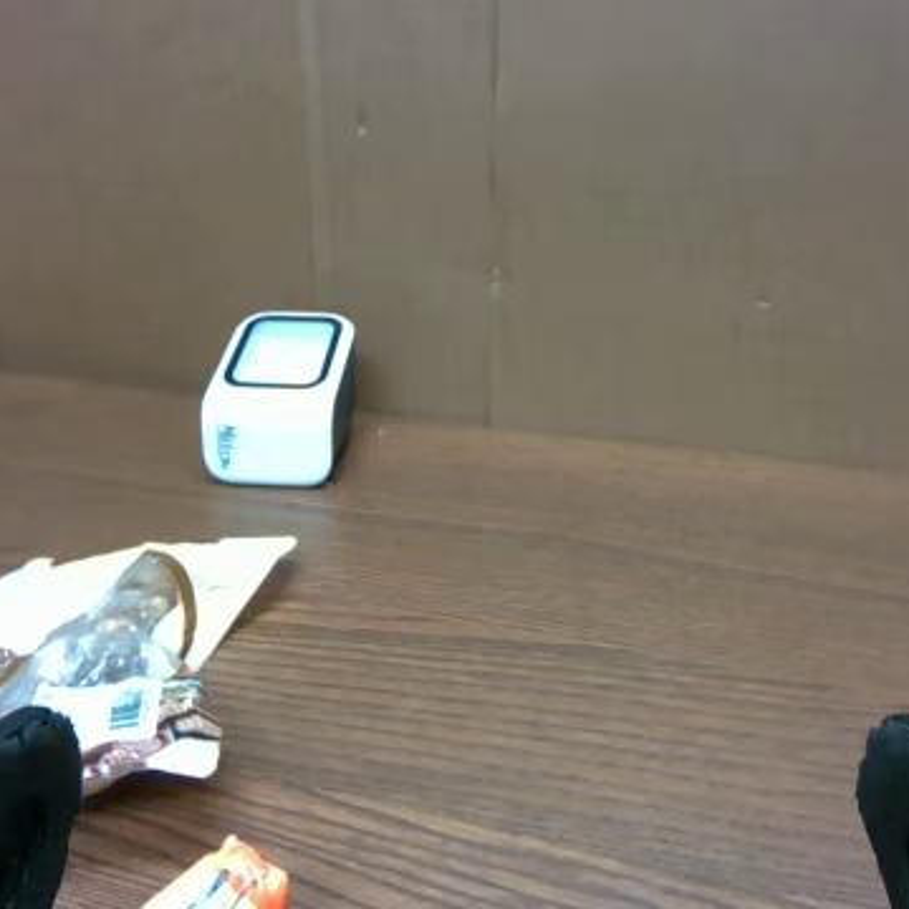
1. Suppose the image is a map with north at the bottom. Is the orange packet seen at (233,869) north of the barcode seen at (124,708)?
yes
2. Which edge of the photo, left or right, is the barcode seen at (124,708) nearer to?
left
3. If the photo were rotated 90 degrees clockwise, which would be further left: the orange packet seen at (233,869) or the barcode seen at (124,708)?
the orange packet
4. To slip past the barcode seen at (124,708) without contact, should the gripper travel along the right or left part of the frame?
right
